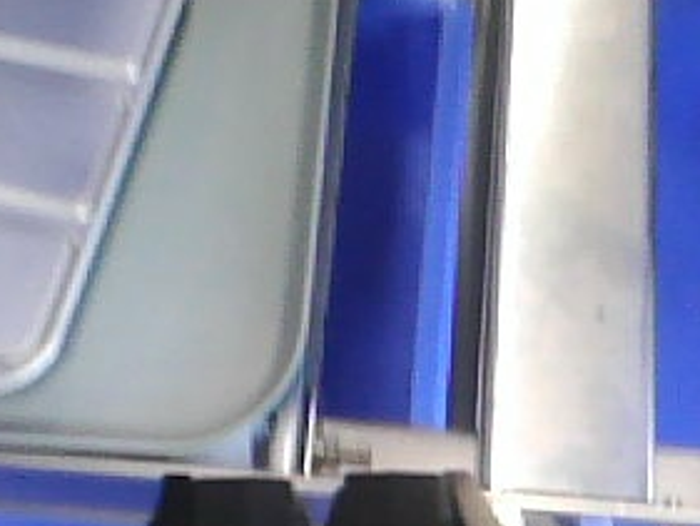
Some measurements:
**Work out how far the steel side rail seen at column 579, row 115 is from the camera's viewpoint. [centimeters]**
Depth: 32.1 cm.

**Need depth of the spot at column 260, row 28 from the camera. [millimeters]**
365 mm from the camera.

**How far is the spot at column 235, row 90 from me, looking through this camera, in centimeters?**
Estimated at 35.8 cm.

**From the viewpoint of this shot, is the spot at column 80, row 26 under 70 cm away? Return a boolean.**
True

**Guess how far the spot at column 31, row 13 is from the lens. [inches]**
14.7 in or so.

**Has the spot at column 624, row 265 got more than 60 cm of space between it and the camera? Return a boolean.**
False

